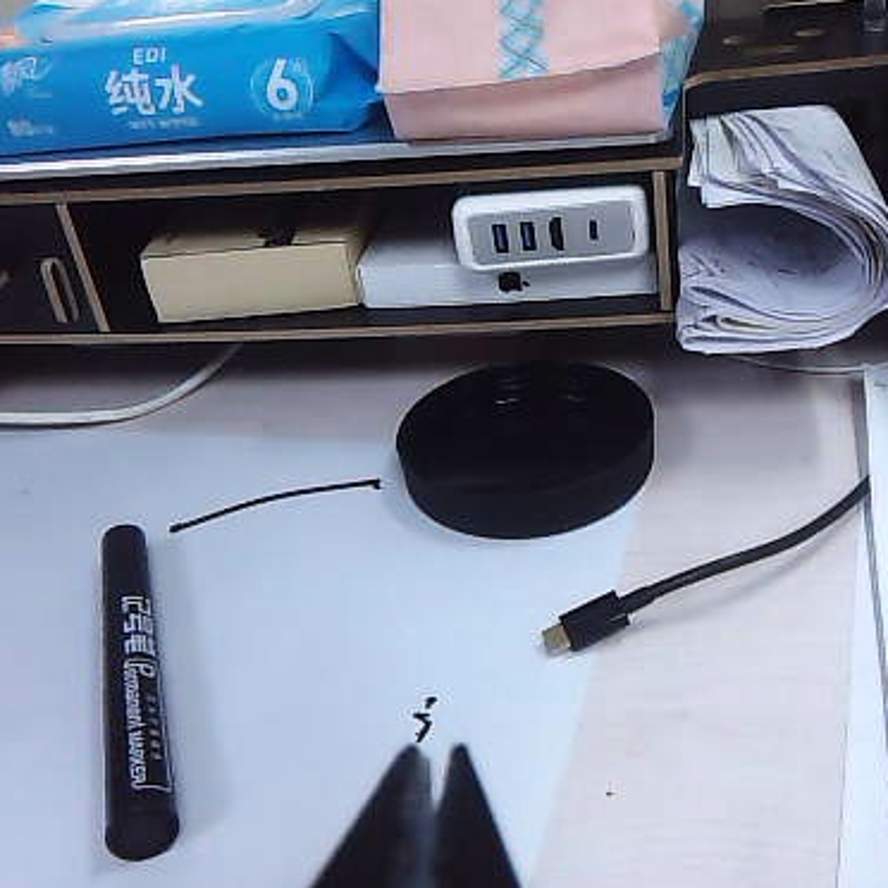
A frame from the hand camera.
> Estimate the straight-line distance from the gripper tips to the marker at (x=139, y=781). Use a full sentence.
The gap from the gripper tips to the marker at (x=139, y=781) is around 22.6 cm.
> Please estimate the fingertips' distance from the blue wipes pack. Use a full sentence.
The straight-line distance between the gripper tips and the blue wipes pack is 39.6 cm.
